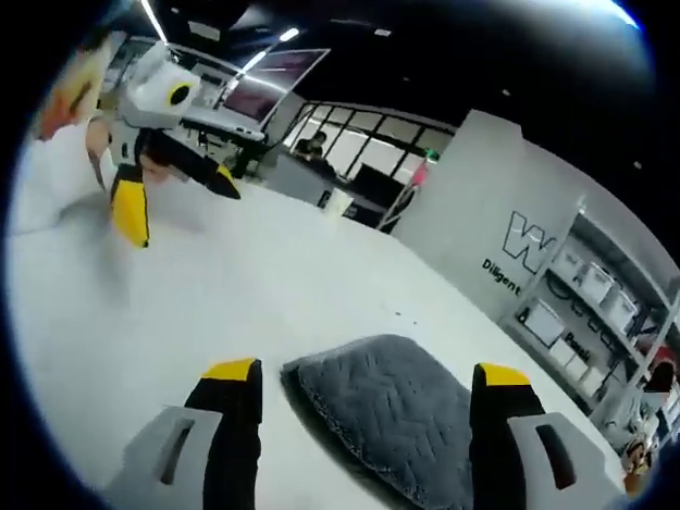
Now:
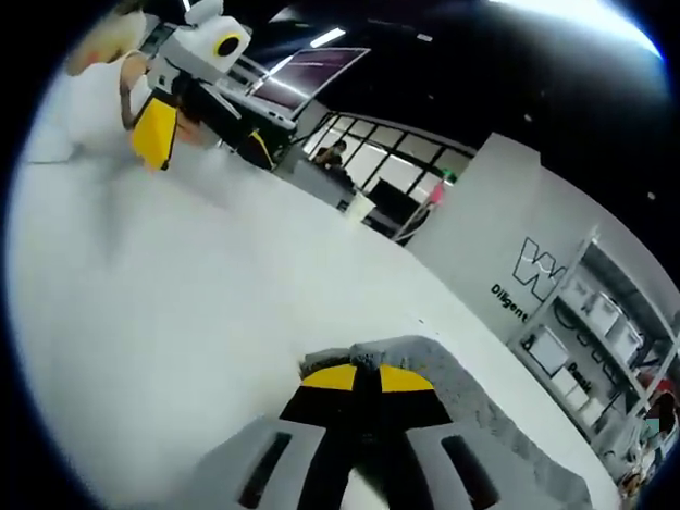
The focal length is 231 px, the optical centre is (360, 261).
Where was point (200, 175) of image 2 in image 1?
[181, 204]
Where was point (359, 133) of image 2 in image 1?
[338, 119]
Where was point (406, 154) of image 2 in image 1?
[387, 137]
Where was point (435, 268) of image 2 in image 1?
[425, 248]
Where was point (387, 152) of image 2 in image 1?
[368, 136]
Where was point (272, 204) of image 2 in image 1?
[251, 219]
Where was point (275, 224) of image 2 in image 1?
[255, 241]
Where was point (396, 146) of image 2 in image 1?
[376, 129]
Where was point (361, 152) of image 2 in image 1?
[342, 139]
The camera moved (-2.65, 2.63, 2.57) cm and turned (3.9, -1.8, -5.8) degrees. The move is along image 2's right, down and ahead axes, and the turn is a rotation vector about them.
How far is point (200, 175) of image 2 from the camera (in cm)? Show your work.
Match in image 1: (181, 204)
Lens distortion: too large to triangulate
Depth: about 24.7 cm
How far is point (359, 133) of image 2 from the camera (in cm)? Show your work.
Match in image 1: (338, 119)
Lens distortion: too large to triangulate
Depth: about 510.8 cm
